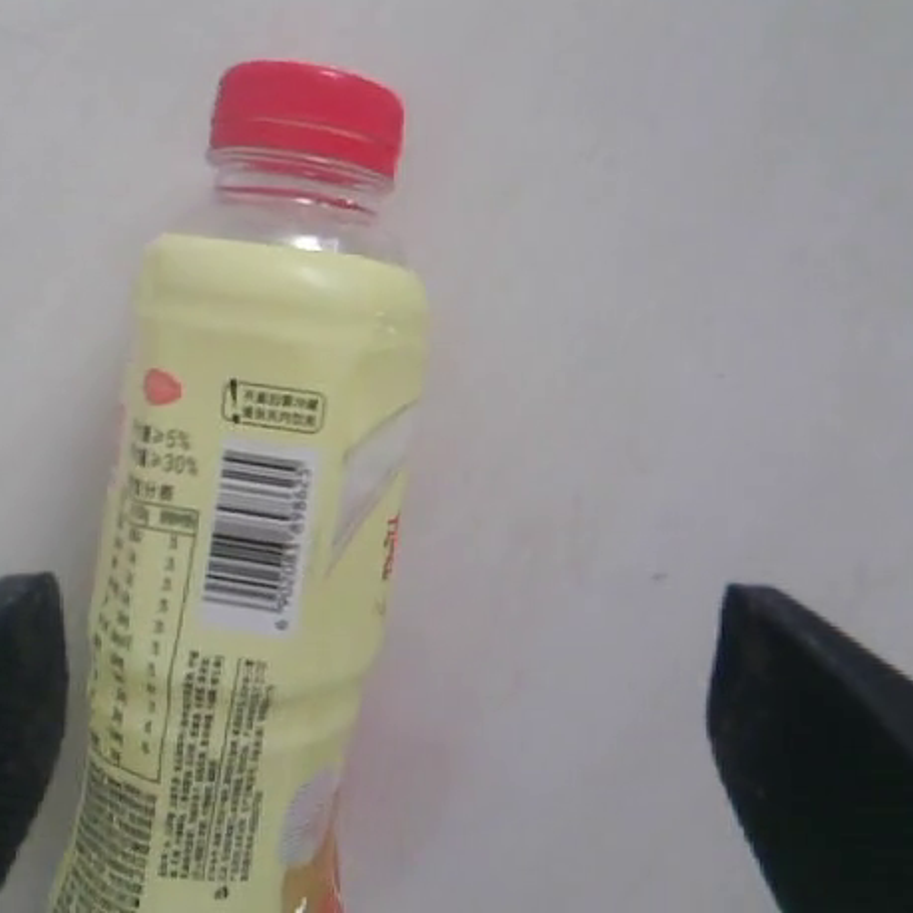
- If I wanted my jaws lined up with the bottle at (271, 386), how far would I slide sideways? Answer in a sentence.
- Compared with the fingertips, the bottle at (271, 386) sits off to the side by 23 millimetres to the left.
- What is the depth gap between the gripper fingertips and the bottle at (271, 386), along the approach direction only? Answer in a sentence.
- In the pointing direction, the distance still to close between the jaws and the bottle at (271, 386) is 65 millimetres.
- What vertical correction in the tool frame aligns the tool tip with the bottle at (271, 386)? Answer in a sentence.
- Relative to where the jaws point in the wrist view, the bottle at (271, 386) is 10 millimetres up.
